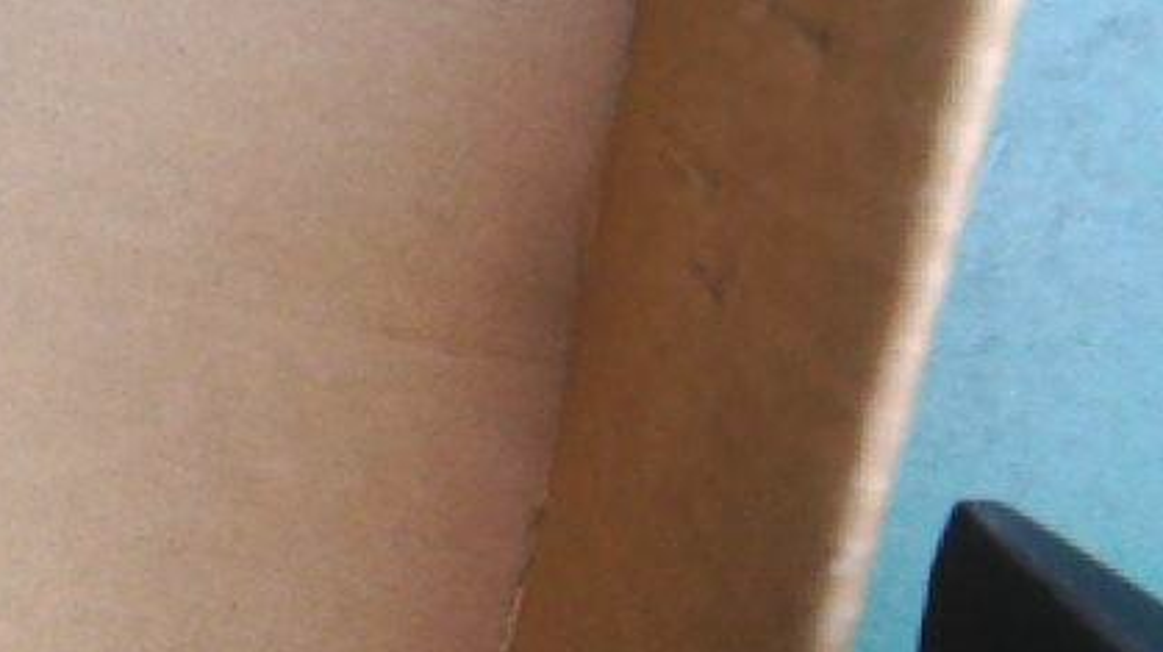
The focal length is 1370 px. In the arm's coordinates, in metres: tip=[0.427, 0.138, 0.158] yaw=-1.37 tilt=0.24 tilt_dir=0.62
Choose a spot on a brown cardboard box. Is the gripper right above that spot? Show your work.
Brown cardboard box: pixel (81, 79)
Going straight down, the gripper lands at: (468, 387)
Offset right in the picture: about -0.055 m
Offset up in the picture: about 0.042 m
Picture right, in the arm's axes = (cos(yaw), sin(yaw)) = (cos(-1.37), sin(-1.37)) = (0.199, -0.980)
Picture up, in the arm's axes = (-sin(yaw), cos(yaw)) = (0.980, 0.199)
Move = offset right * picture right + offset up * picture up = -0.055 * (0.199, -0.980) + 0.042 * (0.980, 0.199) = (0.030, 0.062) m
Goal = tip + move = (0.427, 0.138) + (0.030, 0.062) = (0.457, 0.200) m
Length of the move = sqrt(0.030^2 + 0.062^2) = 0.069 m
Lined up (within 0.02 m)? 0.069 >= 0.02, so no
